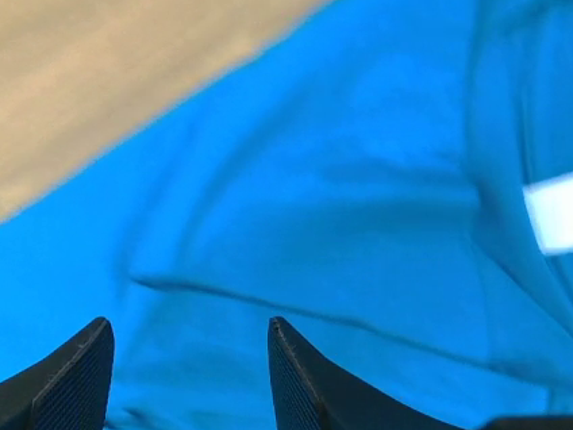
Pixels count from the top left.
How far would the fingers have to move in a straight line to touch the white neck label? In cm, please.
The gap is 15cm.

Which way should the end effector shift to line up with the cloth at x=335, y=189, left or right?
Right for the cloth.

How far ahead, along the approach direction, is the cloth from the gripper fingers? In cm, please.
About 8cm, forward only.

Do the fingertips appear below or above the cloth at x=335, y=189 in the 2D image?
In the 2D image, the fingertips are below the cloth at x=335, y=189.

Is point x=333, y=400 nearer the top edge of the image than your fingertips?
No.

